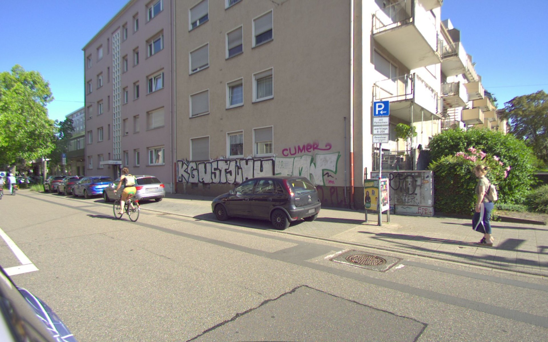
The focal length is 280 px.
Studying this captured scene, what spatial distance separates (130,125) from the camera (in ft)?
80.1

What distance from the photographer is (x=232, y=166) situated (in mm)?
15629

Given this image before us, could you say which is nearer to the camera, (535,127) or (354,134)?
(354,134)

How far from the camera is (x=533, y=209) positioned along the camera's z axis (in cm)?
850

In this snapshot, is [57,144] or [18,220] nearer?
[18,220]

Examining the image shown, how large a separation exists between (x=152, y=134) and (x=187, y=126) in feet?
15.7

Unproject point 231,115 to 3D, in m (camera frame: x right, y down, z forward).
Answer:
(-2.14, -2.92, 15.68)

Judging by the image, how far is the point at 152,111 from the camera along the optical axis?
71.9 feet

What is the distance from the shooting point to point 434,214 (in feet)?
29.0

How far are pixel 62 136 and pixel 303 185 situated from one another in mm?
34474

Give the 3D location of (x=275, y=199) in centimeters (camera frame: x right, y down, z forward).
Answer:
(15, 79, 779)

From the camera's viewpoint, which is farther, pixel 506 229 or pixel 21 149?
pixel 21 149

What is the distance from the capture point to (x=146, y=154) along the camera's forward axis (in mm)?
22559

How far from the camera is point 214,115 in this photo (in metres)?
16.7

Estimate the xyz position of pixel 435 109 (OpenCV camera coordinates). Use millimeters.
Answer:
(7405, -2621, 12677)

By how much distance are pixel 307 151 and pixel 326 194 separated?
1989mm

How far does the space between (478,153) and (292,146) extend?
22.1ft

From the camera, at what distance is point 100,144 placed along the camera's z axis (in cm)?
2957

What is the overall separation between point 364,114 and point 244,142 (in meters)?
6.53

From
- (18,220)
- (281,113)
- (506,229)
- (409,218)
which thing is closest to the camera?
(506,229)

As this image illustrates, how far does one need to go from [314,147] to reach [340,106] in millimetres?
1922

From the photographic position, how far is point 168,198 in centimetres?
1705

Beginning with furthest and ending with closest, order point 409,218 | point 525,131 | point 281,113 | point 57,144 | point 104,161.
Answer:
point 525,131 → point 57,144 → point 104,161 → point 281,113 → point 409,218
